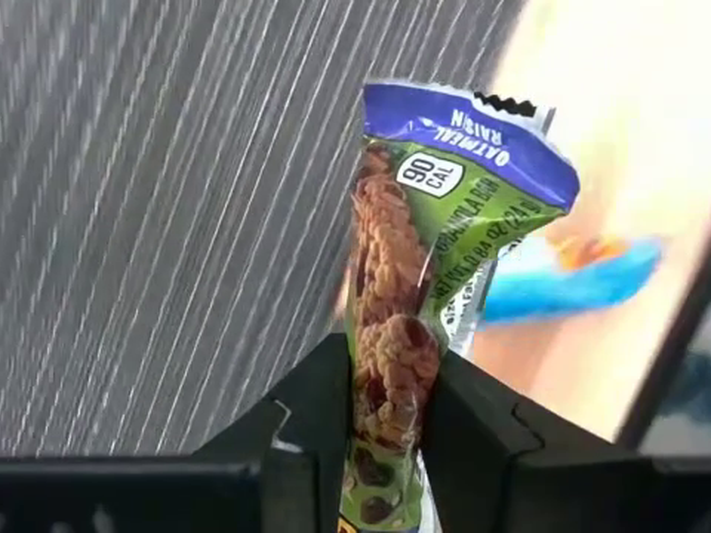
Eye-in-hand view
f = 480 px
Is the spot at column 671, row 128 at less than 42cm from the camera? Yes
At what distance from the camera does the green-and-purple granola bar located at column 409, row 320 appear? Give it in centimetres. About 7.6cm
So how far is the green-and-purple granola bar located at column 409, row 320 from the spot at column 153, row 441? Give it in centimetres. About 12.6cm
